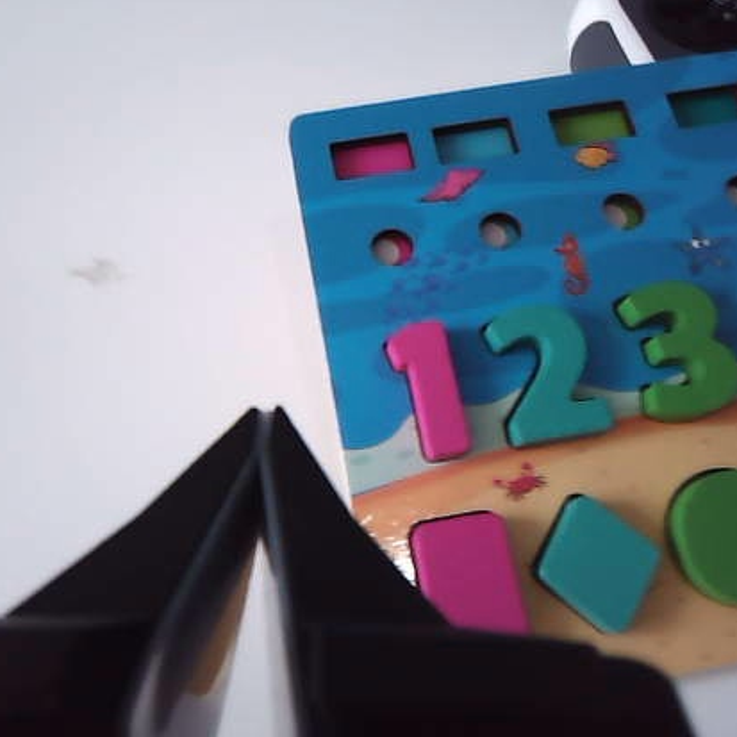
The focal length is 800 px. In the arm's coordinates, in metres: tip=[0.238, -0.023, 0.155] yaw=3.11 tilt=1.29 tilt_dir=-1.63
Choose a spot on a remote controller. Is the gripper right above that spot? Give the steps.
Remote controller: at (721, 2)
Spot straight below the gripper: (277, 681)
Offset right in the picture: about 0.159 m
Offset up in the picture: about 0.225 m
Picture right, in the arm's axes = (cos(yaw), sin(yaw)) = (cos(3.11), sin(3.11)) = (-1.000, 0.032)
Picture up, in the arm's axes = (-sin(yaw), cos(yaw)) = (-0.032, -1.000)
Move = offset right * picture right + offset up * picture up = 0.159 * (-1.000, 0.032) + 0.225 * (-0.032, -1.000) = (-0.166, -0.220) m
Goal = tip + move = (0.238, -0.023) + (-0.166, -0.220) = (0.072, -0.243) m
Distance to move = sqrt((-0.166)^2 + (-0.220)^2) = 0.276 m
Lined up (within 0.02 m)? 0.276 >= 0.02, so no
